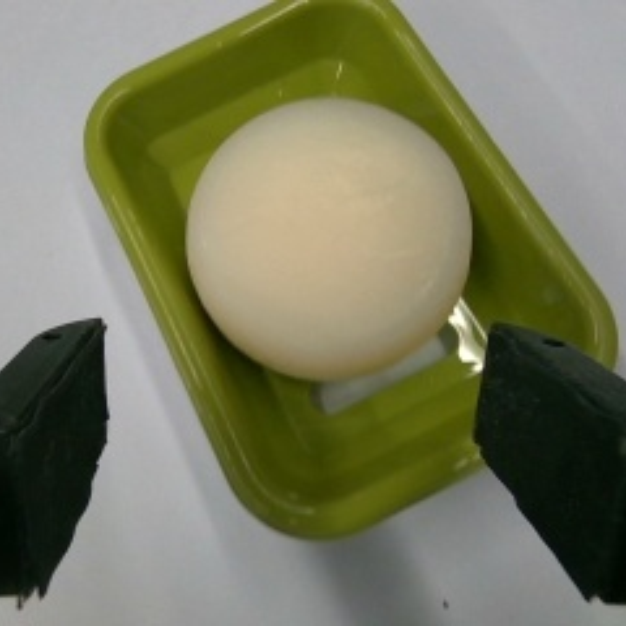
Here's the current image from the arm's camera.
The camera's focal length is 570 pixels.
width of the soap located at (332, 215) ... 6.4 cm
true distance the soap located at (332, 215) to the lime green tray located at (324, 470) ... 6.4 cm
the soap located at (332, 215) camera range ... 12.5 cm
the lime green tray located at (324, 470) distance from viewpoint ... 14.3 cm
